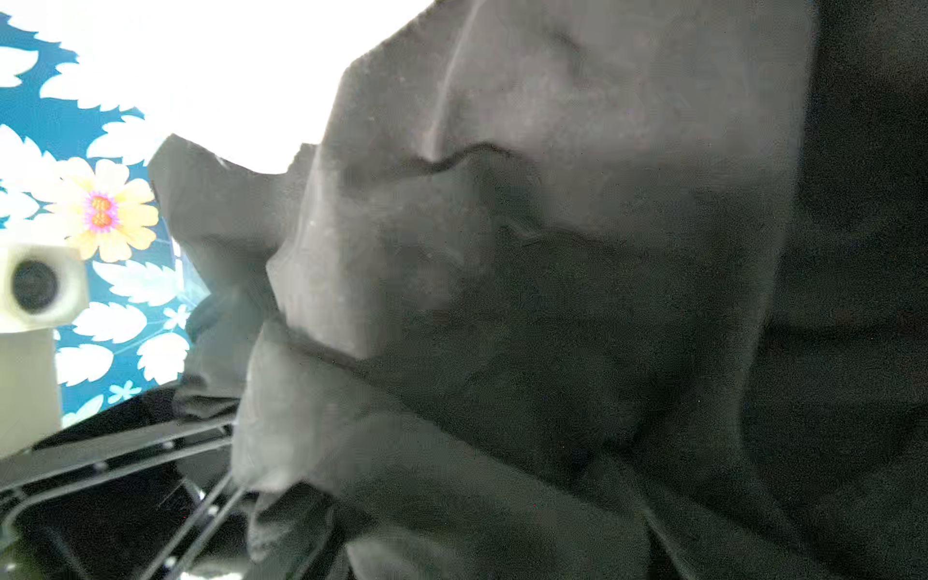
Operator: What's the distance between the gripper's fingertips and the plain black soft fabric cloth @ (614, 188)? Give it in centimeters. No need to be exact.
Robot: approximately 8 cm
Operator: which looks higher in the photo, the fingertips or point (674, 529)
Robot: the fingertips
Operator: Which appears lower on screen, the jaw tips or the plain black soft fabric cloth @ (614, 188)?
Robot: the jaw tips
